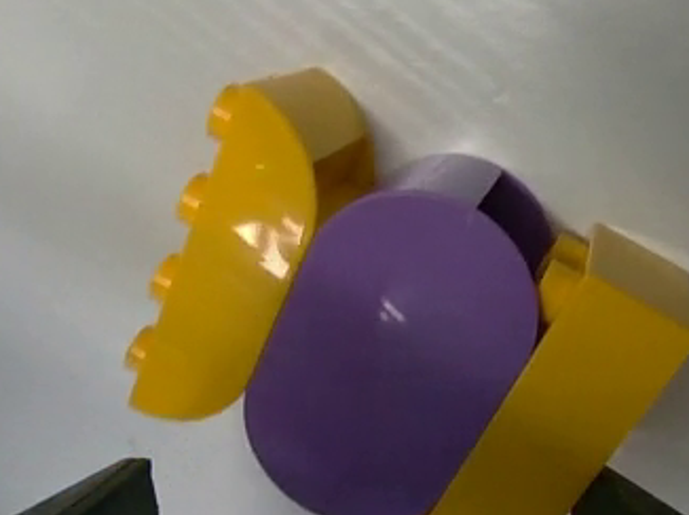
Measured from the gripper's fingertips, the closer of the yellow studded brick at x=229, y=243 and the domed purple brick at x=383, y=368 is the domed purple brick.
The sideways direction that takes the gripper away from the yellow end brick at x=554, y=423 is left.
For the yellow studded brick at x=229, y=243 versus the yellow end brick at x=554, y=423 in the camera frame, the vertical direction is up.
